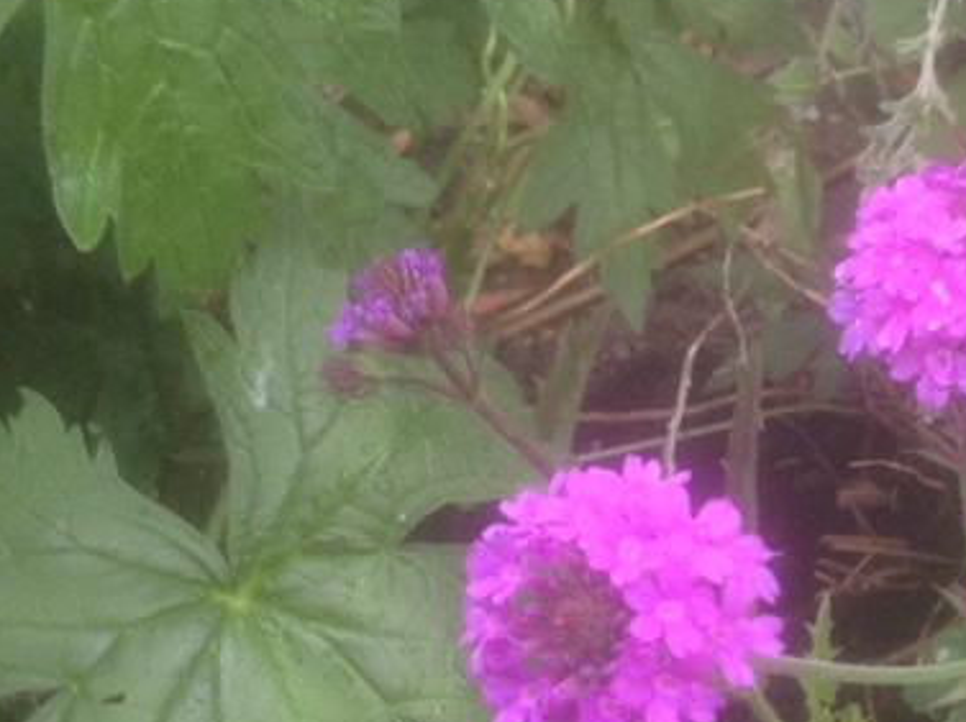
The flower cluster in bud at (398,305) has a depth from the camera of 34 cm.
